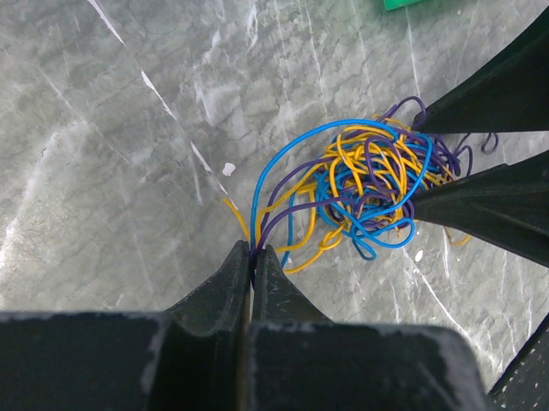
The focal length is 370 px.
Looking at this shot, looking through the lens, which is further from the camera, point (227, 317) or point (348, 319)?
point (348, 319)

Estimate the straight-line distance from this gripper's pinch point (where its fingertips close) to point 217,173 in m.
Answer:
0.057

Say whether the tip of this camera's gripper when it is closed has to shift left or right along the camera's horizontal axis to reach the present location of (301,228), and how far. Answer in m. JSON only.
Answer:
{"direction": "right", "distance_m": 0.022}

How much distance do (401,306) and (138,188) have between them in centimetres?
17.8

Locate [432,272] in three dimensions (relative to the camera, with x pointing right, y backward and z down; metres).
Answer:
(0.108, -0.253, 0.046)

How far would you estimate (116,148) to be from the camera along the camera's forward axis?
0.169 meters

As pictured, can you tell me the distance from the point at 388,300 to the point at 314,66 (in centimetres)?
15.1

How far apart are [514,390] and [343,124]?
0.262 meters

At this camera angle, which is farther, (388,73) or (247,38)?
(388,73)

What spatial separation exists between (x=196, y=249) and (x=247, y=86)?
0.290 ft

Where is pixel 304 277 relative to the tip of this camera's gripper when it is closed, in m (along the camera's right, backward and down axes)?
(0.024, -0.063, 0.023)

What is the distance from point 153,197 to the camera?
176 millimetres

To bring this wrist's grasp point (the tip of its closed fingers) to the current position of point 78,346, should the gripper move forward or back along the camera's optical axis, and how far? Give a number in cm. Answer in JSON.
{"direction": "back", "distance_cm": 11.7}

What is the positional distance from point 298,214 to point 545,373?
27.6 centimetres

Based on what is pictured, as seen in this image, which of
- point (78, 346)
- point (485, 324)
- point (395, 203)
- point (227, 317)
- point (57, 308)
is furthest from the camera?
point (485, 324)

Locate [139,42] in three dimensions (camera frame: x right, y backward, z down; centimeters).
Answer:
(-6.3, -17.2, -7.6)

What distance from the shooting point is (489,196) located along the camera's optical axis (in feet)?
0.540

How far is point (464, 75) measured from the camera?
0.261 meters

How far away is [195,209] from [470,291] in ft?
0.692

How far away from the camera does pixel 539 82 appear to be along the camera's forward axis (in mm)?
181

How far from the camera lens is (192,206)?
0.604 ft

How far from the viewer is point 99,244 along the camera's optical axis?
0.167 meters

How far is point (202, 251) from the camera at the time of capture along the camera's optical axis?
187 mm

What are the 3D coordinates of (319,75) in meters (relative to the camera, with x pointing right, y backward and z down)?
(0.026, -0.212, -0.074)

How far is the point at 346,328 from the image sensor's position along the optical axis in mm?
34

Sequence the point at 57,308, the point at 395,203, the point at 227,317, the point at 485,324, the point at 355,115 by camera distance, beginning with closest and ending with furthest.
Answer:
the point at 227,317
the point at 57,308
the point at 395,203
the point at 355,115
the point at 485,324

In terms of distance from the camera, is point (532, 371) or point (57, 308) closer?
point (57, 308)
